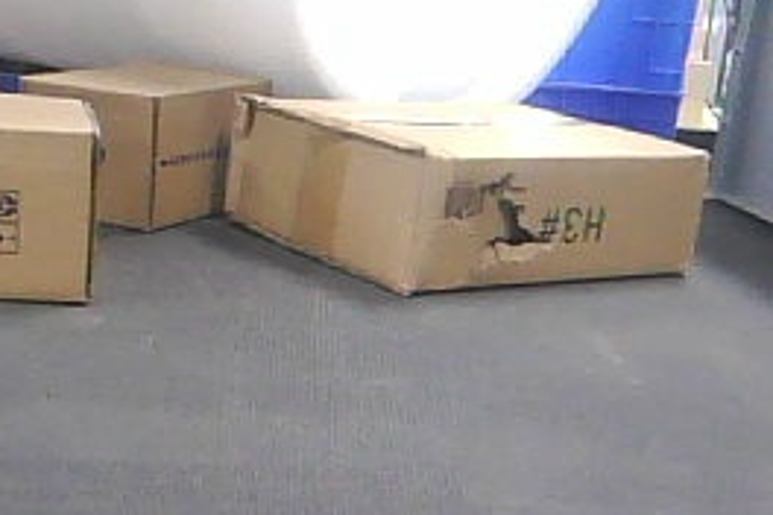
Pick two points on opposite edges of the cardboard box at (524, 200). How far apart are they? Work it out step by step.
Actual size ≈ 31.4 cm
Endpoints: (229, 195), (697, 203)
Size in pixels = sqrt((697 - 229)^2 + (203 - 195)^2) = 468 px
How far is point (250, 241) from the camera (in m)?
0.980
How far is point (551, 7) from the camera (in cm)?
126.3
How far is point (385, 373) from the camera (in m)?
0.725
